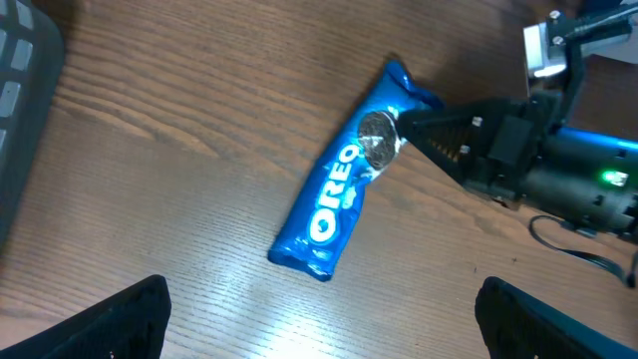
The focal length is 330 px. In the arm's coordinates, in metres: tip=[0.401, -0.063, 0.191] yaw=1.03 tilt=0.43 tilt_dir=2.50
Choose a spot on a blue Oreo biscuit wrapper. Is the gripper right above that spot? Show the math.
Blue Oreo biscuit wrapper: pixel (313, 237)
Spot straight below the gripper: (310, 214)
Gap right in the picture ≈ 0.003 m
Gap up in the picture ≈ -0.020 m
Picture right, in the arm's axes = (cos(yaw), sin(yaw)) = (cos(1.03), sin(1.03)) = (0.515, 0.857)
Picture up, in the arm's axes = (-sin(yaw), cos(yaw)) = (-0.857, 0.515)
Move = gap right × picture right + gap up × picture up = 0.003 × (0.515, 0.857) + (-0.020) × (-0.857, 0.515) = (0.019, -0.008) m
New position = tip + move = (0.401, -0.063) + (0.019, -0.008) = (0.420, -0.071) m
Length of the move = √(0.019² + (-0.008)²) = 0.021 m
Lined up (within 0.02 m)? 0.021 ≥ 0.02, so no
